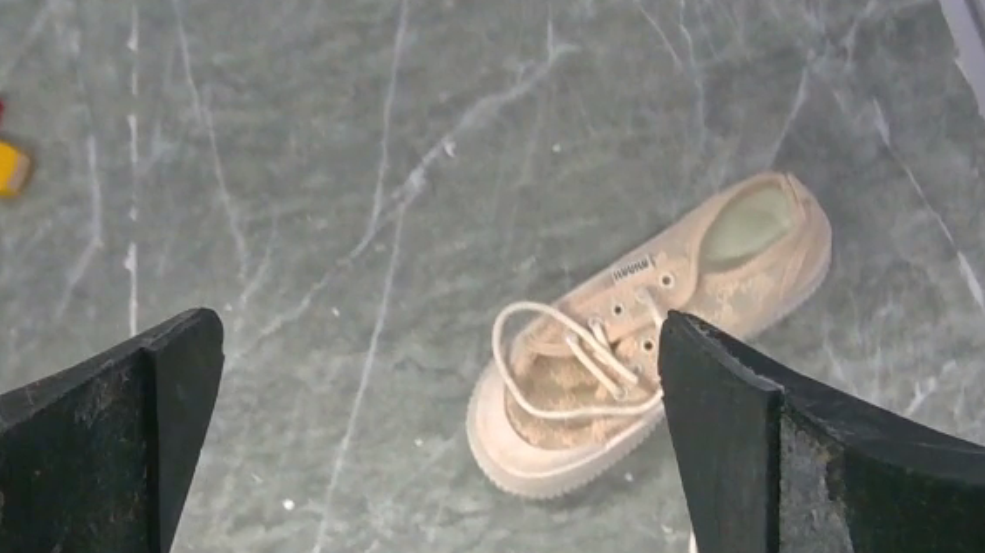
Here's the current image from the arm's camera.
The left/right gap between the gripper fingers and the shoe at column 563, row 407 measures 0.060m to the right.
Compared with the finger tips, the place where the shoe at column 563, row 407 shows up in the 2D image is lower.
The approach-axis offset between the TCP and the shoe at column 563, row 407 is 0.121m.
